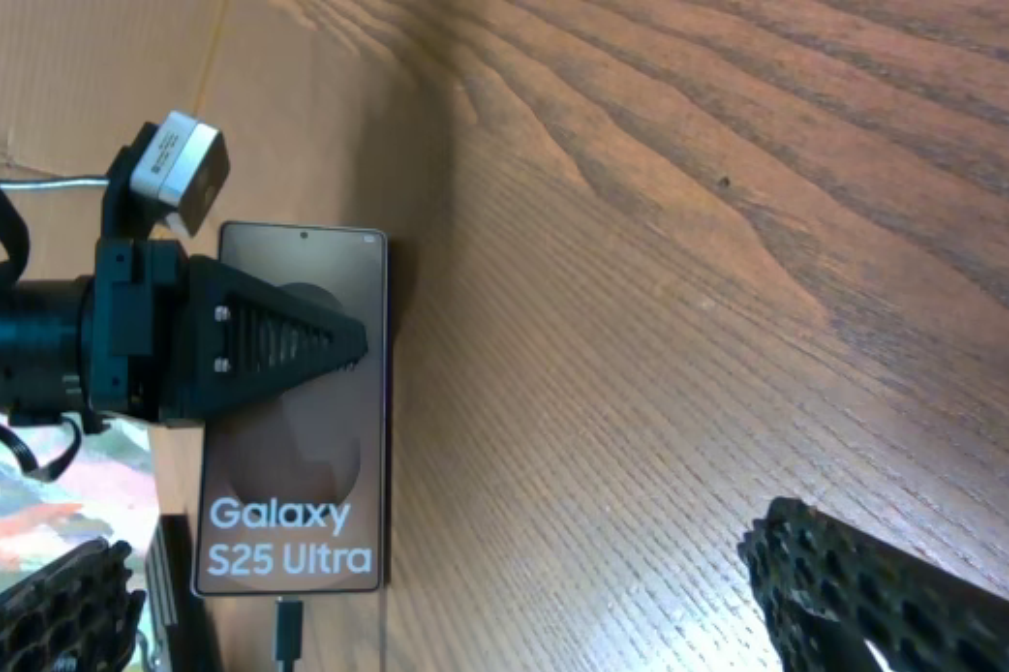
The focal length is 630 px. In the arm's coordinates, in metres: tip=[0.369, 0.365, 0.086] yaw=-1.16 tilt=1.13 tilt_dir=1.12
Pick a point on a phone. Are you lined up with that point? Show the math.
Phone: pixel (295, 454)
Going straight down, the gripper lands at: (735, 571)
Gap right in the picture ~ -0.164 m
Gap up in the picture ~ 0.044 m
Picture right, in the arm's axes = (cos(yaw), sin(yaw)) = (cos(-1.16), sin(-1.16)) = (0.399, -0.917)
Picture up, in the arm's axes = (-sin(yaw), cos(yaw)) = (0.917, 0.399)
Move = gap right * picture right + gap up * picture up = -0.164 * (0.399, -0.917) + 0.044 * (0.917, 0.399) = (-0.025, 0.168) m
New position = tip + move = (0.369, 0.365) + (-0.025, 0.168) = (0.344, 0.533) m
Distance to move = sqrt((-0.025)**2 + 0.168**2) = 0.170 m
Lined up (within 0.02 m)? 0.170 >= 0.02, so no
